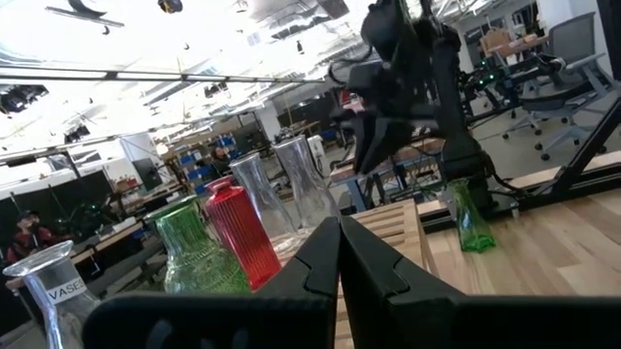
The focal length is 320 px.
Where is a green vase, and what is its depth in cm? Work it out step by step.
Position in the image: (477, 241)
Endpoints: (455, 180), (480, 252)
Span in pixels = √((480 - 455)² + (252 - 180)²) = 76 px
Physical span ≈ 13.6 cm
Distance = focal length · physical span / span in pixels = 320 · 13.6 / 76 = 57.3 cm
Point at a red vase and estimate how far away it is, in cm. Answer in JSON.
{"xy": [229, 208], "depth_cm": 35.9}
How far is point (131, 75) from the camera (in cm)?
434.7
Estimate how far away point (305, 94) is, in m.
5.456
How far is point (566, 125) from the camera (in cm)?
339.5
